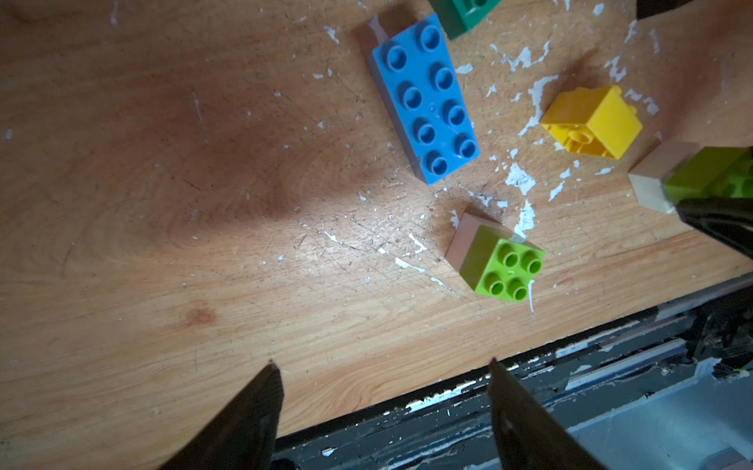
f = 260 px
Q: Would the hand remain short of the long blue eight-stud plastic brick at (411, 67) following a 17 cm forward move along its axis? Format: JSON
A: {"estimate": false}
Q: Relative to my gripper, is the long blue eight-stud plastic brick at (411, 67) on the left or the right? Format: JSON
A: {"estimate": "right"}
